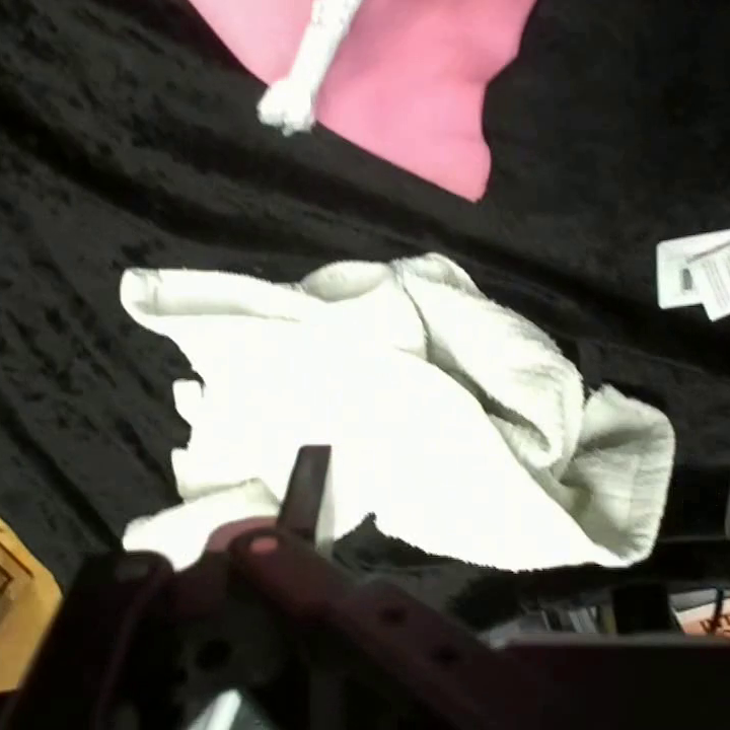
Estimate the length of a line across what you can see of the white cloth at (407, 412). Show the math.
Physical size ≈ 24.6 cm
Edges: (177, 412), (662, 412)
Size in the image = 662 - 177 = 485 px
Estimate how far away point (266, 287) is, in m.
0.332
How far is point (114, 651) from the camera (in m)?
0.090
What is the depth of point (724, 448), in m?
0.371
